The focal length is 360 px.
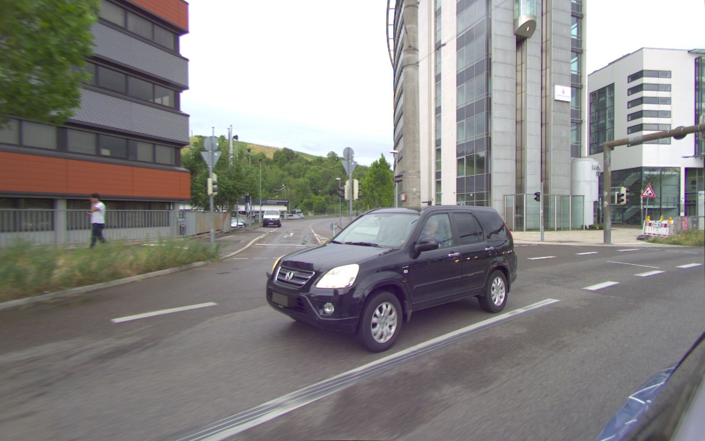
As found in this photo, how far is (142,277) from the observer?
8.68 meters

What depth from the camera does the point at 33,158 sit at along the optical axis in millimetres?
18591

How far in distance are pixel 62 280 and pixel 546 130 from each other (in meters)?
37.4

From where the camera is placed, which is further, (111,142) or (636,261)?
(111,142)

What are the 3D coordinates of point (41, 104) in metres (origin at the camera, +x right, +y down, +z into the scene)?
(-6.20, -2.18, 7.38)

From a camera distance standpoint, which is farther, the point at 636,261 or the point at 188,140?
the point at 188,140

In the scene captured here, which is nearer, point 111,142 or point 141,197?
point 141,197

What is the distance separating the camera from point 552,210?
33873mm

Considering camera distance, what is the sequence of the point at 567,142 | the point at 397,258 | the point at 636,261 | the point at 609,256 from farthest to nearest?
1. the point at 567,142
2. the point at 609,256
3. the point at 636,261
4. the point at 397,258

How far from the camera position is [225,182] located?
92.6 ft

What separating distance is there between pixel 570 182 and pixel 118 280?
3734 centimetres

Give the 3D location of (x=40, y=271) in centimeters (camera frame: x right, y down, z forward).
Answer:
(-564, 98, 669)

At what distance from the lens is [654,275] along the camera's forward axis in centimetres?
907

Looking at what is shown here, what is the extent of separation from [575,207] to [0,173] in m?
43.5

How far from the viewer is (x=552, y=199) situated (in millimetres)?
33858

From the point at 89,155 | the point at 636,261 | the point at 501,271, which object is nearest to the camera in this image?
the point at 501,271

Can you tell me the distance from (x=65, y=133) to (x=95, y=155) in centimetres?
182

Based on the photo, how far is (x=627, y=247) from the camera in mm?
16455

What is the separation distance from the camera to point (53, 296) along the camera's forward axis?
22.0 feet

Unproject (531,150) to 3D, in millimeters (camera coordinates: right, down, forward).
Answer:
(16403, -5709, 32629)

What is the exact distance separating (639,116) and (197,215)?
5784cm

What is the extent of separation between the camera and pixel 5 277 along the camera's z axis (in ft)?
20.4

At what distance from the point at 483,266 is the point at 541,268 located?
5985 millimetres
